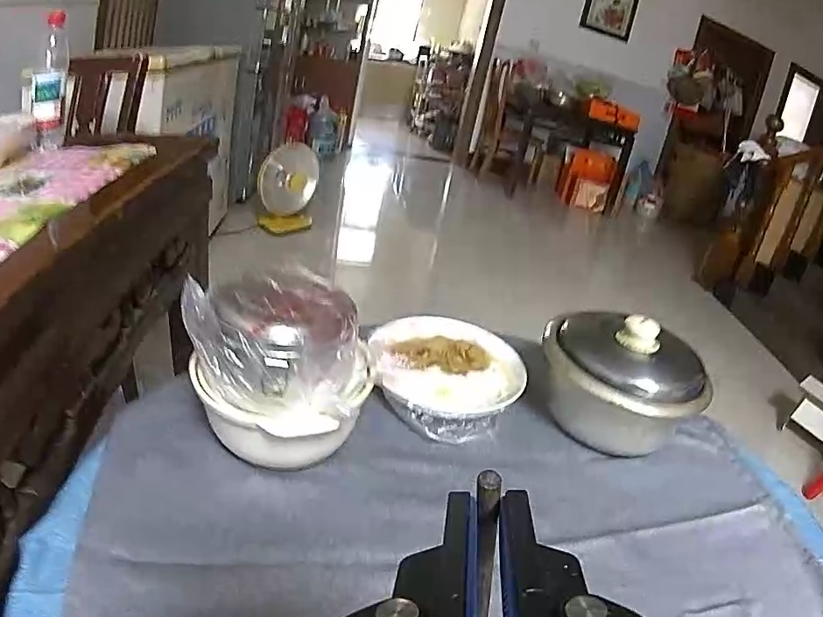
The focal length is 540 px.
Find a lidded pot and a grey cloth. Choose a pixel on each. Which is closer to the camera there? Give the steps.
Lidded pot: at (623, 382), depth ≈ 58.1 cm
Grey cloth: at (270, 556), depth ≈ 41.4 cm
Comparison: 41.4 < 58.1
Closer: grey cloth
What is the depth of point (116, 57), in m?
0.907
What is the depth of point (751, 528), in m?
0.572
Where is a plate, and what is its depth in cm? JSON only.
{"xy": [446, 370], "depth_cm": 67.2}
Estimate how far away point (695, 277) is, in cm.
338.2
